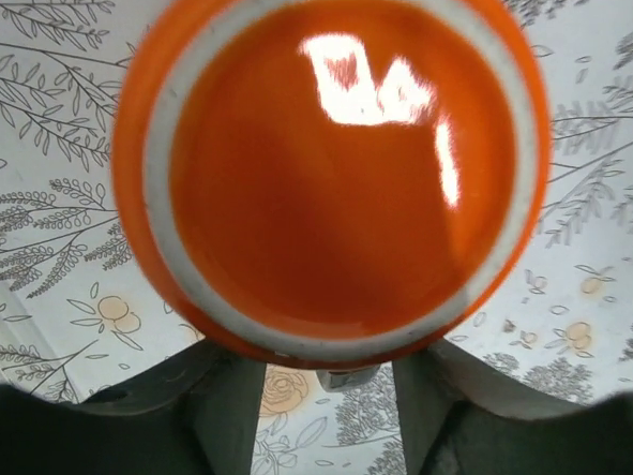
distance camera the spot at pixel 164,136
Answer in a sentence.
In this image, the depth of the spot at pixel 164,136 is roughly 8.4 cm.
The spot at pixel 121,279: more than 8 cm from the lens or not?
yes
Tell me if the spot at pixel 334,435 is nearer to the camera than 30 cm.
yes
Work out how far the spot at pixel 282,329 is from the camera's viewpoint. Answer in a sentence.
The estimated depth of the spot at pixel 282,329 from the camera is 9.3 cm.
How far does the spot at pixel 551,459 lie from the point of view of this shot? Answer in a sentence.
The scene depth at the spot at pixel 551,459 is 4.4 cm.
How far off is the spot at pixel 9,71 from whoever took this picture? Answer in a sentence.
From where the picture was taken, the spot at pixel 9,71 is about 14.3 cm away.
